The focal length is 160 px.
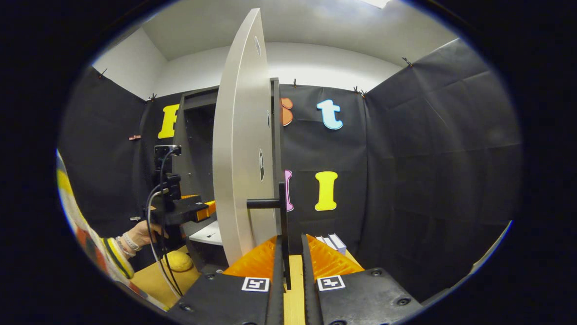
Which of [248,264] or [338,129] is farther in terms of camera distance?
[338,129]

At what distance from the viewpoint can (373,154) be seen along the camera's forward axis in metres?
0.97

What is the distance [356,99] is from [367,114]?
184 millimetres

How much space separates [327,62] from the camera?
1.24 metres

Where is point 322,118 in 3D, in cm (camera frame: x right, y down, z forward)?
(23.7, -35.3, 104.6)

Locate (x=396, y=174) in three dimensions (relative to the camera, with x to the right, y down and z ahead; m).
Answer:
(0.631, 0.074, 0.761)

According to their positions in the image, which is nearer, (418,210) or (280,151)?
(280,151)

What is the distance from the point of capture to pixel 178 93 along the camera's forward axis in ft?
3.06

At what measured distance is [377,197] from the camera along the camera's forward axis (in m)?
0.88

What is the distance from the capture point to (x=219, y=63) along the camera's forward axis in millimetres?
1108

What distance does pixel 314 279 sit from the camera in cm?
6.1

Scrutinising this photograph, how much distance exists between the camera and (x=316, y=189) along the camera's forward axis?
96.9 cm

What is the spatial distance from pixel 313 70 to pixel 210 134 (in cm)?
110.3

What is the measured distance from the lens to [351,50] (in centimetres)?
138.0

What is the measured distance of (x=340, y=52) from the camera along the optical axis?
1328 mm

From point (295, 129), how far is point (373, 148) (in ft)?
1.84

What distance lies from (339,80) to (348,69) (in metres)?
0.28

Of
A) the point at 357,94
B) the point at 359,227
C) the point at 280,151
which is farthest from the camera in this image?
the point at 357,94

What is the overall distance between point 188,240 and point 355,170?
41.03 inches

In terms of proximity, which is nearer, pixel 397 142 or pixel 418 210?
pixel 418 210

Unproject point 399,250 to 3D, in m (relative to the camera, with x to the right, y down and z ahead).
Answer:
(0.634, 0.562, 0.594)

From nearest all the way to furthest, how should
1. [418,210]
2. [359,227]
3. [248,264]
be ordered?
[248,264]
[418,210]
[359,227]

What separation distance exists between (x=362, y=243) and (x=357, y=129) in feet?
3.10
